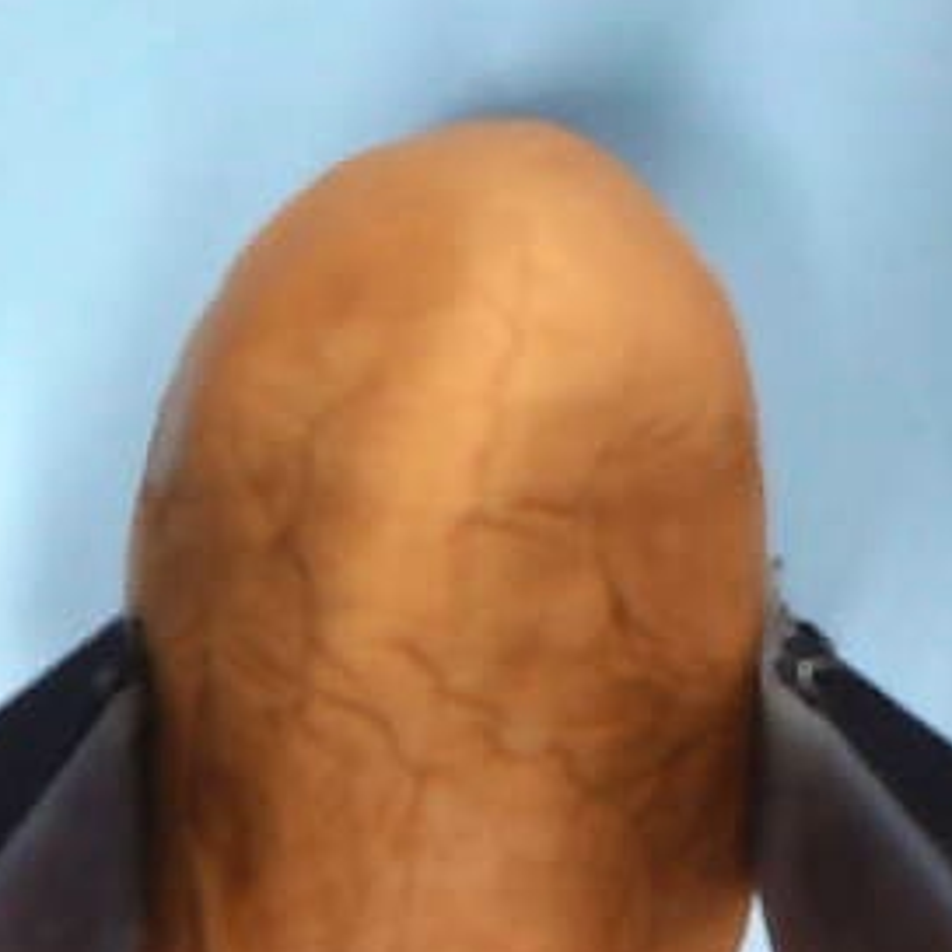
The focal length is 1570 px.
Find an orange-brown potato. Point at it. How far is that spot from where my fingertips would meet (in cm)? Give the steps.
Where the fingertips would meet: pixel (452, 656), depth ≈ 13.4 cm
Orange-brown potato: pixel (453, 575), depth ≈ 10.5 cm
Forward = object depth - fingertip depth = 10.5 - 13.4 = -2.9 cm
Right of the fingertips ≈ 0.0 cm
Down from the fingertips ≈ -1.1 cm
Distance = sqrt(forward^2 + right^2 + down^2) = sqrt((-2.9)^2 + 0.0^2 + (-1.1)^2) = 3.1 cm
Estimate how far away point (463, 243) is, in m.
0.112
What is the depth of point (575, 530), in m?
0.108
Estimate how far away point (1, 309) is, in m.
0.158
